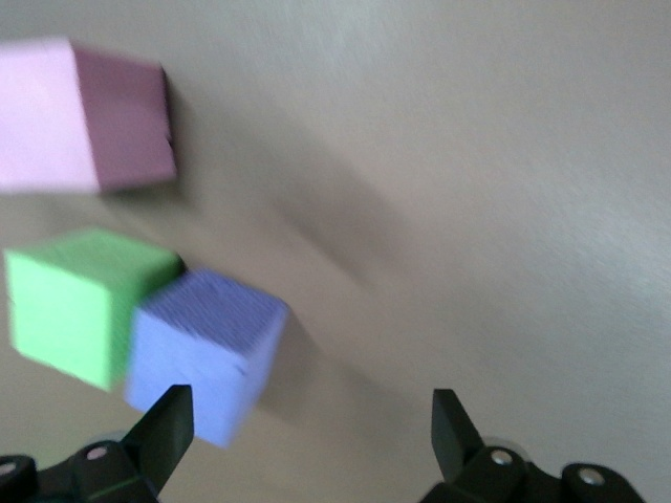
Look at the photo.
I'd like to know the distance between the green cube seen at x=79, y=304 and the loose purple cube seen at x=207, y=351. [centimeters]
About 7.1 cm.
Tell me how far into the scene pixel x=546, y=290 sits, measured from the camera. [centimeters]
I'd estimate 21.5 cm.
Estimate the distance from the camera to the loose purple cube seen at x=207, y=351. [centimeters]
Roughly 19.5 cm from the viewpoint.
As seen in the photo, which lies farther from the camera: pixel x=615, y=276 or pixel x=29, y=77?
That would be pixel x=615, y=276.
